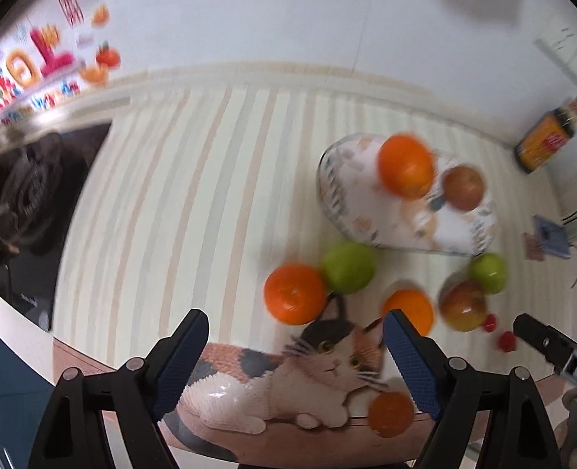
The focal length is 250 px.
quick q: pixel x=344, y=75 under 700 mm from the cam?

Yes.

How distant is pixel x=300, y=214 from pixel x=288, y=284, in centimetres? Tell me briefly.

The actual distance between pixel x=288, y=284 and pixel x=300, y=214 is close to 10.5 cm.

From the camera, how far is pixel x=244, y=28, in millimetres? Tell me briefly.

Pixel x=244, y=28 appears at a camera distance of 280 mm.

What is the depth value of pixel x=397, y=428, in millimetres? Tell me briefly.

The camera sees pixel x=397, y=428 at a depth of 188 mm.

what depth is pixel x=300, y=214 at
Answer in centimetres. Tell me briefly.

Looking through the camera, pixel x=300, y=214 is about 31.1 cm away.

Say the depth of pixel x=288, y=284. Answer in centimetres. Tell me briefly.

The z-distance from the camera to pixel x=288, y=284 is 23.6 cm.

